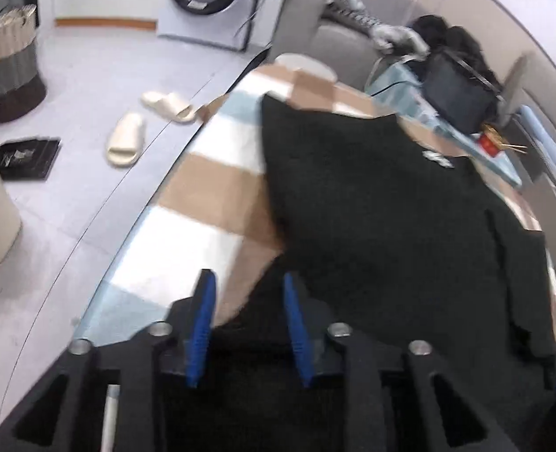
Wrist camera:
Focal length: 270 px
What's the range from the camera to the spot at 198,298?
Seen from the camera, the spot at 198,298 lies at a depth of 3.7 in.
please estimate depth for the spot at 152,185
By my estimate, the spot at 152,185 is 33.3 in from the camera.
Which of the spot at 178,210 and the spot at 142,151 is the camera farther from?
Between the spot at 178,210 and the spot at 142,151, the more distant from the lens is the spot at 142,151.
